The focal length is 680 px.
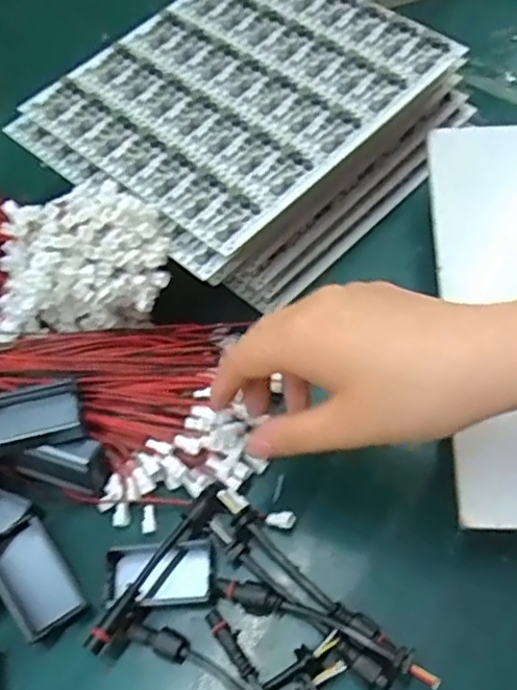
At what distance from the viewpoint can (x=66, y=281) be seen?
1.121ft

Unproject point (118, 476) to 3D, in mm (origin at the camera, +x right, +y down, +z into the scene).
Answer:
(-72, 68, 352)

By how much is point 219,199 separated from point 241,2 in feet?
0.544

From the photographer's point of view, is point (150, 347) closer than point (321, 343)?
No

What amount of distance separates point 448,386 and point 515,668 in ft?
0.457

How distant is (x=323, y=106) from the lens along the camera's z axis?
0.398 metres

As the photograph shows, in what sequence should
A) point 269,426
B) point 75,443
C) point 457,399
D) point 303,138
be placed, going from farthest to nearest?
point 303,138, point 75,443, point 269,426, point 457,399

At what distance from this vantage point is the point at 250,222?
1.171ft

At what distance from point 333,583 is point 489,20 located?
0.468 m

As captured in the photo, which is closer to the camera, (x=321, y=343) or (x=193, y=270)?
(x=321, y=343)

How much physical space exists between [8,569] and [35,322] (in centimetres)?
13.0

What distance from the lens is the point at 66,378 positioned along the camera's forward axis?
14.17 inches

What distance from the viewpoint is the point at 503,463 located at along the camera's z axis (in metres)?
0.314

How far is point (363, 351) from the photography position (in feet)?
0.869

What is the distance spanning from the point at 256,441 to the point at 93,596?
0.118 meters

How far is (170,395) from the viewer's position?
0.359 metres

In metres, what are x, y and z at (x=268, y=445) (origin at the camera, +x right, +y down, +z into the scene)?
(0.004, 0.045, 0.303)

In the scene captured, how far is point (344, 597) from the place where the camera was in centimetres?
31.3

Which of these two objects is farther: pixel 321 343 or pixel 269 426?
pixel 269 426

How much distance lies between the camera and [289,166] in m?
0.375

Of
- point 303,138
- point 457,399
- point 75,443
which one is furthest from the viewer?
point 303,138

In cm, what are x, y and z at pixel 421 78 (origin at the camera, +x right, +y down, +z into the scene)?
(9.4, -15.2, 40.4)

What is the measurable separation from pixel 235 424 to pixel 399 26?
262 mm
